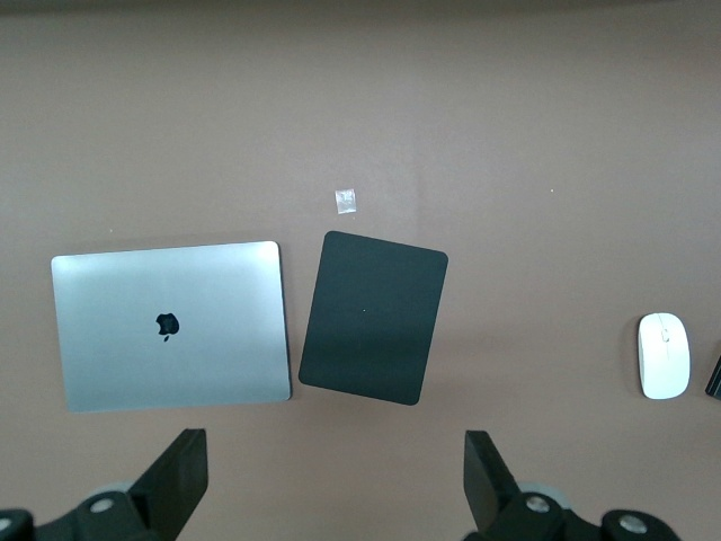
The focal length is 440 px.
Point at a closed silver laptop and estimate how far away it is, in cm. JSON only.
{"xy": [170, 325], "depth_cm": 56.8}
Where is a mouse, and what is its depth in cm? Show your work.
Pixel: (665, 356)
Endpoints: (664, 312), (664, 399)
Span in pixels = 399 - 312 = 87 px
Physical span: about 11.2 cm
Distance = focal length * physical span / span in pixels = 440 * 11.2 / 87 = 56.6 cm
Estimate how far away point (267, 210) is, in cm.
56.6
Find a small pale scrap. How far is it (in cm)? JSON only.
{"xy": [346, 201], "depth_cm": 56.3}
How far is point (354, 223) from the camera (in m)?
0.565
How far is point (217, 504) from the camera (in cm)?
59.4
